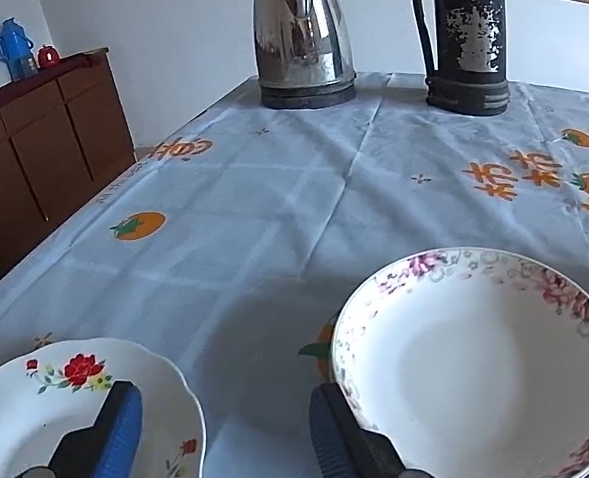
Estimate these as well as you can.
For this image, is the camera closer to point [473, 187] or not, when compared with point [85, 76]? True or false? true
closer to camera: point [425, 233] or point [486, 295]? point [486, 295]
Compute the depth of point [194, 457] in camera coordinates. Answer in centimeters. 19.0
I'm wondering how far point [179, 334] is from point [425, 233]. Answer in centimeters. 21.8
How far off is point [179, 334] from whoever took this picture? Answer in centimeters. 30.2
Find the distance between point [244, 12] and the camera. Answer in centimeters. 190.9
